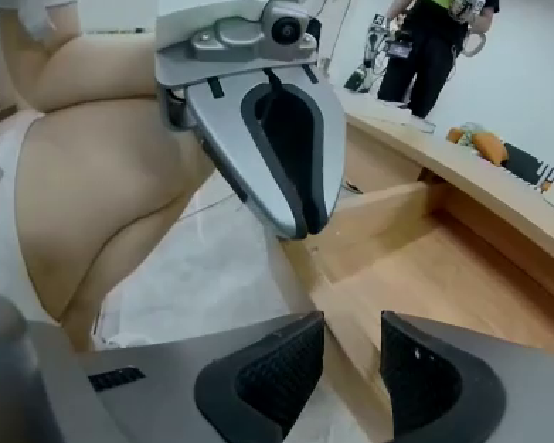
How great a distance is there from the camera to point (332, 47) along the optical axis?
2.59 meters

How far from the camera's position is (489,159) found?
121.2 centimetres

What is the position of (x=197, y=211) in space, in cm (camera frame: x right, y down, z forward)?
(-29.6, -3.5, 82.4)

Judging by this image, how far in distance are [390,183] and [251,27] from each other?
0.31 m

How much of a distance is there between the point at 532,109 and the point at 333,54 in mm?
2787

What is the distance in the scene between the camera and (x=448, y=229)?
0.26m

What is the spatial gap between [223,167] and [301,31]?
0.09 meters

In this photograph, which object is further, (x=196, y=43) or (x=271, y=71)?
(x=271, y=71)

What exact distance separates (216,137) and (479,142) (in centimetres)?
227.5

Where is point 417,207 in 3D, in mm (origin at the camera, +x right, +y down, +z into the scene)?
(199, -20, 261)

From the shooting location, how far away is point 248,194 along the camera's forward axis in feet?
0.36

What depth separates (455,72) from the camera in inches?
64.70

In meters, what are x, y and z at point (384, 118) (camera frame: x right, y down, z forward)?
(0.257, -0.266, 0.455)

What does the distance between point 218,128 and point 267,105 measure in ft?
0.17

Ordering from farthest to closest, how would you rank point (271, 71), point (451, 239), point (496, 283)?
point (451, 239)
point (496, 283)
point (271, 71)

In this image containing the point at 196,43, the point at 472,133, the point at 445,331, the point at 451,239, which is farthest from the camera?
the point at 472,133

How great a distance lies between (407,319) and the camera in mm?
86

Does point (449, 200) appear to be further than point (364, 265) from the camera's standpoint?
Yes

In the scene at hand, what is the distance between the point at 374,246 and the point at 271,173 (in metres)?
0.19

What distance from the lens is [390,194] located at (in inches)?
8.87

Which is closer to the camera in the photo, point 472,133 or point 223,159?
point 223,159

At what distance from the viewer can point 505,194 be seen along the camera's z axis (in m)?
0.16

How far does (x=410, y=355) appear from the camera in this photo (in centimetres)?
6.9
